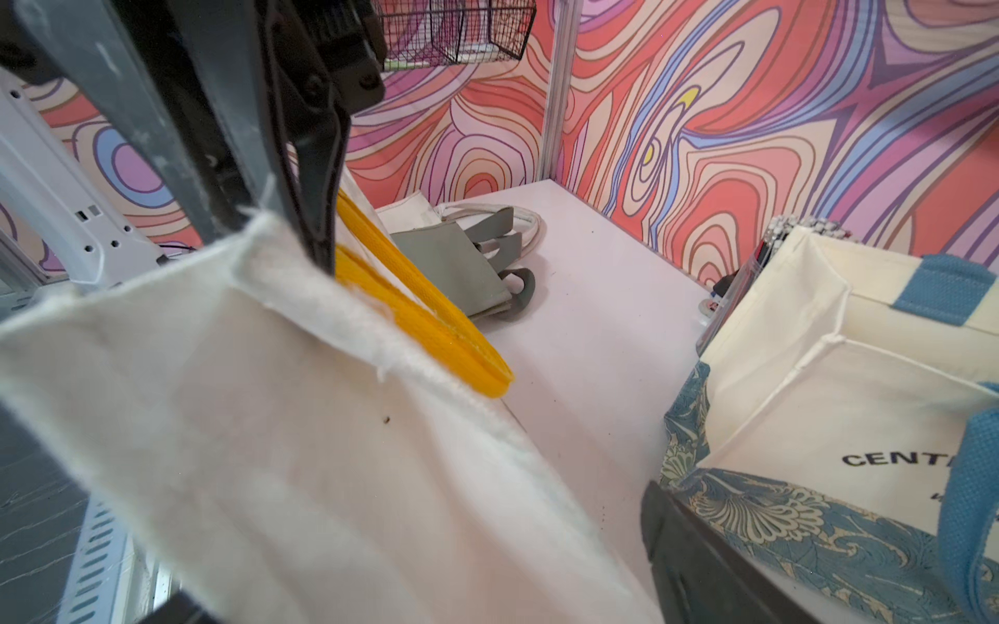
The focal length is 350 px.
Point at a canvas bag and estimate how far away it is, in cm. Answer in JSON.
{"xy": [830, 397], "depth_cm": 20.8}
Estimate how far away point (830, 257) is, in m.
0.248
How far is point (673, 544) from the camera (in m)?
0.088
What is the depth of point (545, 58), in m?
0.762
